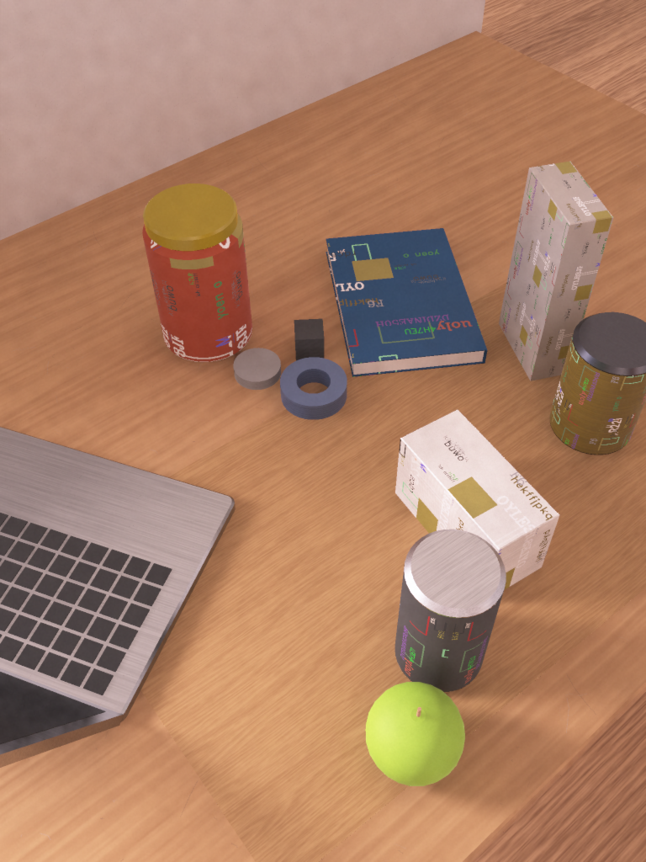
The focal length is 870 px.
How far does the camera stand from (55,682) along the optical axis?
2.083 ft

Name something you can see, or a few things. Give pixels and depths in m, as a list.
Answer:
- can (601, 384): 0.711 m

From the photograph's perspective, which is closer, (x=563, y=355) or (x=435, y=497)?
(x=435, y=497)

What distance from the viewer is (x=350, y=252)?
3.074 feet

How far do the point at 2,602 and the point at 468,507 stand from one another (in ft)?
1.200

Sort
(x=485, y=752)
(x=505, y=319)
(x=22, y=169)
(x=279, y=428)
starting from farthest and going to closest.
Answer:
(x=22, y=169) → (x=505, y=319) → (x=279, y=428) → (x=485, y=752)

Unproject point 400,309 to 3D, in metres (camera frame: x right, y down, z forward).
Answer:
(0.078, -0.122, 0.878)

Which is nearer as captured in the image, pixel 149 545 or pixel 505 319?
pixel 149 545

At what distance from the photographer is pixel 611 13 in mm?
2886

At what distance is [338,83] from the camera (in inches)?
46.44

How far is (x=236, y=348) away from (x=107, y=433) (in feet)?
0.495

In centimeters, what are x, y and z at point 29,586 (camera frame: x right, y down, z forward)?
(-23.0, 12.2, 68.5)

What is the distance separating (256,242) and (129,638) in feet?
1.624

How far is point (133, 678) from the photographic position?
0.637 m

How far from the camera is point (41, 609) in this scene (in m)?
0.672

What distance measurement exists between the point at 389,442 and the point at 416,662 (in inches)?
9.21

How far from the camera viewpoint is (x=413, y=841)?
22.62 inches

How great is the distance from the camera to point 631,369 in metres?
0.697
